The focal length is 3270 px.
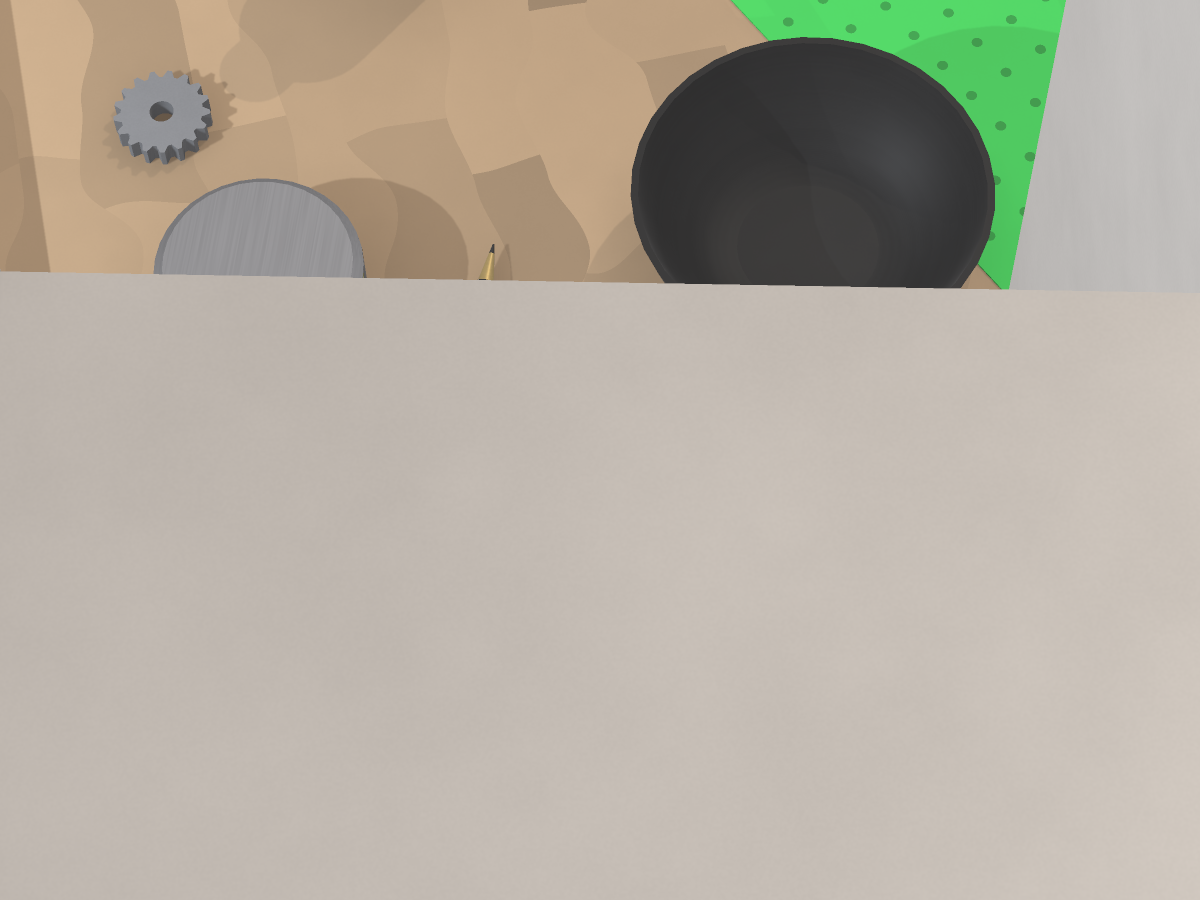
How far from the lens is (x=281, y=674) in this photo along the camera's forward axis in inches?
23.89

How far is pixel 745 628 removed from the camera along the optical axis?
0.610 m

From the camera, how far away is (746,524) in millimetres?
619

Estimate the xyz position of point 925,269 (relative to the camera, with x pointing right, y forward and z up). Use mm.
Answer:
(133, 1336, 74)

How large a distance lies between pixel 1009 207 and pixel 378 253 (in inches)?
10.37

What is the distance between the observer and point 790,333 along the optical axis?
2.092 ft

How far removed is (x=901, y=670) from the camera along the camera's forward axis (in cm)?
60.5

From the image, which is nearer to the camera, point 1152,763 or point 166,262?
point 1152,763

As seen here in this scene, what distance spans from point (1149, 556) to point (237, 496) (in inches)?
6.81

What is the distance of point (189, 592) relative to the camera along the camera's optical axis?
2.016 ft

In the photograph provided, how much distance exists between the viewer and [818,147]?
4.489 ft

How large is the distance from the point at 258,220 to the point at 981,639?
76.0 cm

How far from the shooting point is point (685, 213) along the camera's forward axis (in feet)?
4.423

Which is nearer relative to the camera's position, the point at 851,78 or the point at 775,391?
the point at 775,391

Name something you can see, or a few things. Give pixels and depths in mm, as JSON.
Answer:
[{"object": "gear", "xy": [169, 131], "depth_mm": 1376}]

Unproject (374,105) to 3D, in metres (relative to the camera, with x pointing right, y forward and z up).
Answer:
(-0.096, 1.392, 0.147)

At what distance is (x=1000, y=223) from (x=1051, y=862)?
2.609ft

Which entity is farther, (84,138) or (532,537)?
(84,138)
